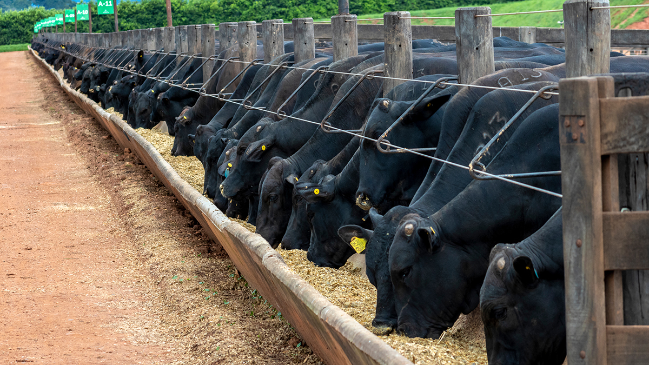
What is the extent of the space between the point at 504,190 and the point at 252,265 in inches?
78.9

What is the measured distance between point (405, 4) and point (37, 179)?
131ft

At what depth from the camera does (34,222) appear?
28.8 ft

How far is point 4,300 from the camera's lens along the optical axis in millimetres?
5906

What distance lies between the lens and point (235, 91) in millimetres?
9898

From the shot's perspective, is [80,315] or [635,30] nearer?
[80,315]

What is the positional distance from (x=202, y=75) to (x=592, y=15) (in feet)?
32.4

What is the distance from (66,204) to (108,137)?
612 centimetres

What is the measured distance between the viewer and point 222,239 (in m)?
6.04

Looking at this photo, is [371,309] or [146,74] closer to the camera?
[371,309]

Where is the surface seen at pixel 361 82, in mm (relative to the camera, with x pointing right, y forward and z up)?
(342, 6578, 923)

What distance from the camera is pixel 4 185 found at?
1110cm

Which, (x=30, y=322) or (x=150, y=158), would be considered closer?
(x=30, y=322)

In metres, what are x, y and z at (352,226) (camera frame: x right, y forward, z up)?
(0.18, 4.50, -0.28)

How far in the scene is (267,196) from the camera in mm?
6434

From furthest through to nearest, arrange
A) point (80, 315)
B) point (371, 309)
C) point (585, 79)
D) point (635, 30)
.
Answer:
point (635, 30) → point (80, 315) → point (371, 309) → point (585, 79)

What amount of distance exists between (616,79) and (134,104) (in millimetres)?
13470

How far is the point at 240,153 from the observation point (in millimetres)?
7324

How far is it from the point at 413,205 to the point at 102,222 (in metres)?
5.61

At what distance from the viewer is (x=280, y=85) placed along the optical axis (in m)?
8.34

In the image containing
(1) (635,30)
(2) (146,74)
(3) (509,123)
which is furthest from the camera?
(2) (146,74)

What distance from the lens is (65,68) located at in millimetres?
31406

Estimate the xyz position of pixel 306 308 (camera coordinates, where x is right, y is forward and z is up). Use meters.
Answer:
(-0.09, 3.76, -0.66)
